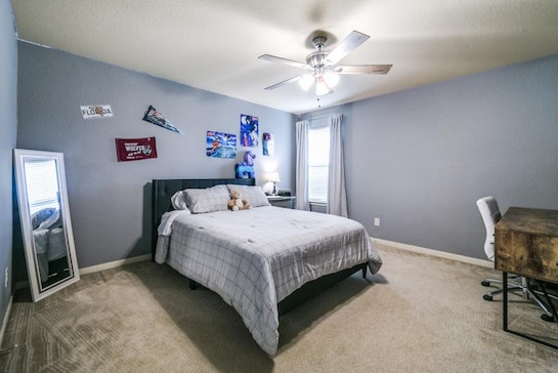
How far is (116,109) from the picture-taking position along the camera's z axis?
2815mm

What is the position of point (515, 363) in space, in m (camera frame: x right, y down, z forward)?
(1.46, 1.09, 1.56)

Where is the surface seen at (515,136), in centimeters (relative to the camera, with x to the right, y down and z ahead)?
(279, -60, 287)

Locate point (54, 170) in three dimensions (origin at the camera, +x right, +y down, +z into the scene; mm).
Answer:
(-2347, -171, 2388)

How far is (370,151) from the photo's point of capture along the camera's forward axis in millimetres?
4069

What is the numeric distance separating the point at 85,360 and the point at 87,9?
2561mm

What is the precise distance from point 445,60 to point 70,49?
4.16 meters

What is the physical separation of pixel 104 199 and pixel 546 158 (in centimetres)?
509

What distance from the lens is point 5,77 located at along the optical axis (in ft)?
5.45

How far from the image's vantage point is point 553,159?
2681 millimetres

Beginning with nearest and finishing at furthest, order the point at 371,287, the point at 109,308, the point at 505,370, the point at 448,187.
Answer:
the point at 505,370
the point at 109,308
the point at 371,287
the point at 448,187

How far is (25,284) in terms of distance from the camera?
7.48 feet

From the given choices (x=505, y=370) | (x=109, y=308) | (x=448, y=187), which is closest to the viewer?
(x=505, y=370)

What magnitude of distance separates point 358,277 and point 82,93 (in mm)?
3776

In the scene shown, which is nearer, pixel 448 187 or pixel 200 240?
pixel 200 240

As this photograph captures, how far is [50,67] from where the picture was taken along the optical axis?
7.78 feet

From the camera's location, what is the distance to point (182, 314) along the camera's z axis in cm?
199

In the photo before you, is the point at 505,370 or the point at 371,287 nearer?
the point at 505,370

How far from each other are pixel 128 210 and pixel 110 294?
106 centimetres

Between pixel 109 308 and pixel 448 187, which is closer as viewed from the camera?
pixel 109 308

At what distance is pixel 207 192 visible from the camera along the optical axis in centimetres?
317

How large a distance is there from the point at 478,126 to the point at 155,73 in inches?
168

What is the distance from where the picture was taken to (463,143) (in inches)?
126
